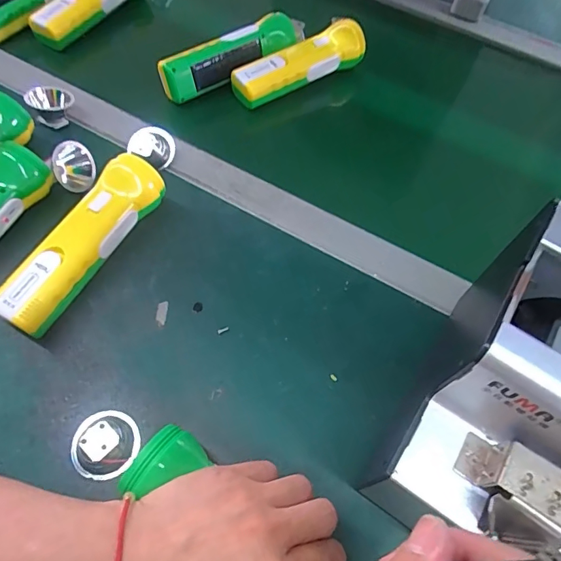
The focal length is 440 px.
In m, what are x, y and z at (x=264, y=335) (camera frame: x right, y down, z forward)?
(-0.013, 0.045, 0.358)

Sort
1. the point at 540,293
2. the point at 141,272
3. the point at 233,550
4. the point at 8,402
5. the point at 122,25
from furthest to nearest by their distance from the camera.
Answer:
the point at 122,25
the point at 141,272
the point at 8,402
the point at 540,293
the point at 233,550

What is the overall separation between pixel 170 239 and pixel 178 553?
0.250 metres

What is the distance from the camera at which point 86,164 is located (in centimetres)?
40.5

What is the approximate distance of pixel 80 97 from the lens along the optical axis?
47.5cm

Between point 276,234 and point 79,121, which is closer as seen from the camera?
point 276,234

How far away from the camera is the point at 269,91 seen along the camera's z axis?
19.14 inches

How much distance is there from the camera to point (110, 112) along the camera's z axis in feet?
1.533

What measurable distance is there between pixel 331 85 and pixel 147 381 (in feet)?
1.391

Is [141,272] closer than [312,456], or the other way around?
[312,456]

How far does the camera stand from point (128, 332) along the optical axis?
0.352 m

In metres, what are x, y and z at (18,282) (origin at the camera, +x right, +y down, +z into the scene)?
(-0.192, 0.001, 0.325)

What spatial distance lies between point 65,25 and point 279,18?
24.5 cm

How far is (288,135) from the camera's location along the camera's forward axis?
57.6 centimetres

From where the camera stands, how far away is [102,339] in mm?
347

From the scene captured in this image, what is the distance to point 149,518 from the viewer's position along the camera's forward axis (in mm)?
230

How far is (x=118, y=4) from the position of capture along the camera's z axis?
0.553 metres

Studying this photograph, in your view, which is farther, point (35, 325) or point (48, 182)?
point (48, 182)

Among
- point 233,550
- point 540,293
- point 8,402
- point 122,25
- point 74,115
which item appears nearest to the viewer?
point 233,550

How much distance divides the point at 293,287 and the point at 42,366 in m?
0.204

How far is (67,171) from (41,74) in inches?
6.76

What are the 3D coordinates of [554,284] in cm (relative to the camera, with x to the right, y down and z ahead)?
(15.9, 0.2, 25.6)

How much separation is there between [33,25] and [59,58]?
4.7cm
